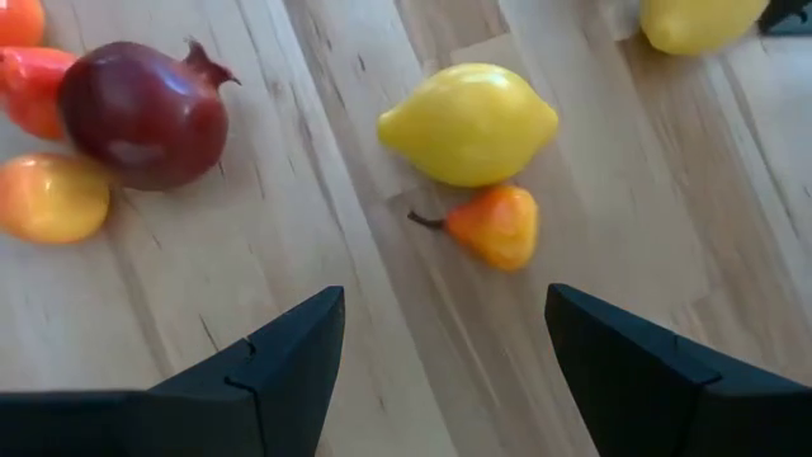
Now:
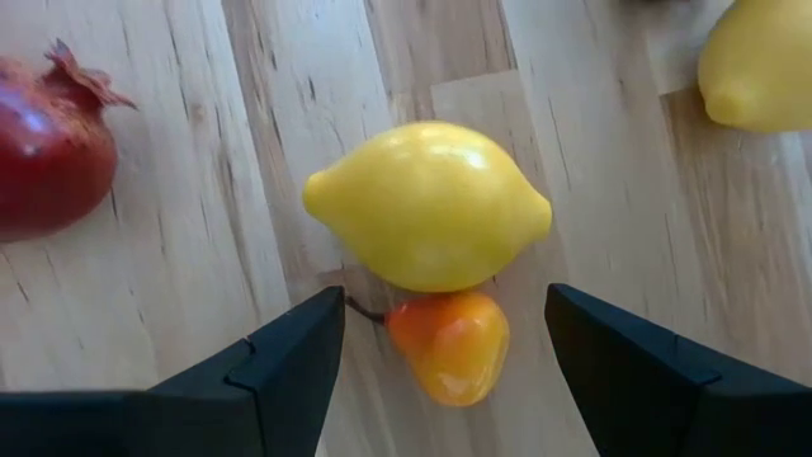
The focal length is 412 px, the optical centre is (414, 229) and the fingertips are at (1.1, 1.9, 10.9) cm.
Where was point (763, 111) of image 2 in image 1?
[691, 32]
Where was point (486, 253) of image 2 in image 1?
[517, 150]
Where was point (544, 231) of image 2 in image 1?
[555, 131]
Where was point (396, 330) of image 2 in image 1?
[453, 224]
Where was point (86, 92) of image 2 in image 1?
[217, 69]
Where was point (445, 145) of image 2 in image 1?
[478, 74]
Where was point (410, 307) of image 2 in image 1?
[460, 209]
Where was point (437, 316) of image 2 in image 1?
[485, 203]
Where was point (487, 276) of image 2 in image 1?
[519, 165]
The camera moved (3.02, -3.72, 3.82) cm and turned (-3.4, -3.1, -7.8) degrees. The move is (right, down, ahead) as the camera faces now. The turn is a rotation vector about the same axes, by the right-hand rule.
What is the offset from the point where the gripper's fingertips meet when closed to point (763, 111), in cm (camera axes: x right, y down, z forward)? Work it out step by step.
Match in image 1: (691, 32)
Lens distortion: small
Corrected for the turn = (691, 32) rotated by (3.4, 3.1, 7.8) degrees = (761, 36)
Parallax in y = 36 - 111 = -75 px
Pixels from centre = 36 - 229 = -193 px
Depth = (focal length · move down - pixels from centre · move ahead) / parallax = (412 · (-3.72) - (-193) · 3.82) / (-75) = (-1532.64 - (-737.26)) / (-75) = -795.38 / (-75) = 10.6 cm
Right of the camera = (x - centre x) · depth / focal length = (763 - 414) · 10.6 / 412 = 9.0 cm
Down from the camera = (y - centre y) · depth / focal length = (111 - 229) · 10.6 / 412 = -3.0 cm
From the fingertips = (right, down, depth) - fingertips = (9.0, -3.0, 10.6) - (1.1, 1.9, 10.9) = (7.9, -4.9, -0.3) cm
Between the fingers? no
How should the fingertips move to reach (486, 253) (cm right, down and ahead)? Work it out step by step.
Match in image 1: (517, 150)
Lens distortion: small
Corrected for the turn = (517, 150) rotated by (3.4, 3.1, 7.8) degrees = (554, 140)
Parallax in y = 140 - 253 = -113 px
Pixels from centre = 140 - 229 = -89 px
Depth = (focal length · move down - pixels from centre · move ahead) / parallax = (412 · (-3.72) - (-89) · 3.82) / (-113) = (-1532.64 - (-339.98)) / (-113) = -1192.66 / (-113) = 10.6 cm
Right of the camera = (x - centre x) · depth / focal length = (486 - 414) · 10.6 / 412 = 1.9 cm
Down from the camera = (y - centre y) · depth / focal length = (253 - 229) · 10.6 / 412 = 0.6 cm
From the fingertips = (right, down, depth) - fingertips = (1.9, 0.6, 10.6) - (1.1, 1.9, 10.9) = (0.8, -1.3, -0.3) cm
Between the fingers? maybe
